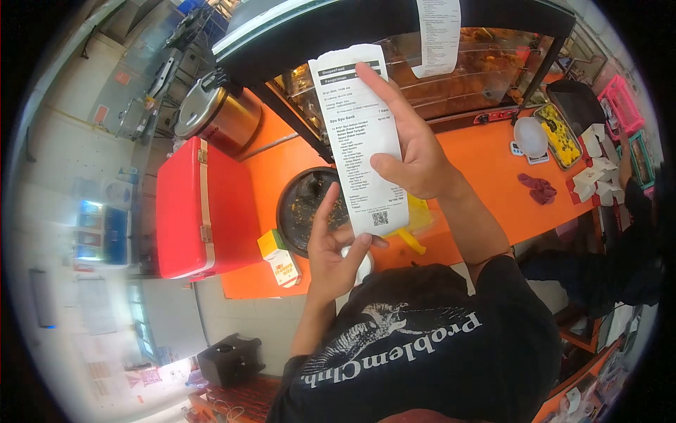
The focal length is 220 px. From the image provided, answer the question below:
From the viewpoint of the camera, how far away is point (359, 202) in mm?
275

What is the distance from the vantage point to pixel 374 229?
0.976ft

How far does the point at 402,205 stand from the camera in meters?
0.275

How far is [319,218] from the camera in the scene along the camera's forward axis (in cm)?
29.4

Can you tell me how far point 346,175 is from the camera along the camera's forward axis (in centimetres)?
25.7

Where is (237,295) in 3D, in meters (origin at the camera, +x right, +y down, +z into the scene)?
(-0.493, 0.383, 0.929)

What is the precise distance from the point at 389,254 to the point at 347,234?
18.97 inches

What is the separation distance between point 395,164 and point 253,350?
6.993 feet

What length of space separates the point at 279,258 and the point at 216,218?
1.007ft

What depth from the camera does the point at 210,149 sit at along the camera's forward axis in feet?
2.589

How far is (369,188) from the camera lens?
26.5cm

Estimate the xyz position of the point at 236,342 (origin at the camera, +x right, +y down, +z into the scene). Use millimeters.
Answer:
(-975, 1208, 1658)

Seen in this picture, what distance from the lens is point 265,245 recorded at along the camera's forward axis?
0.845m

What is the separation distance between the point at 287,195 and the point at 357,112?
2.264 ft

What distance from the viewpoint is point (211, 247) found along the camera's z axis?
1.948ft

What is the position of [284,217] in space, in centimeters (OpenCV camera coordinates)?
(-21.6, 0.2, 85.6)
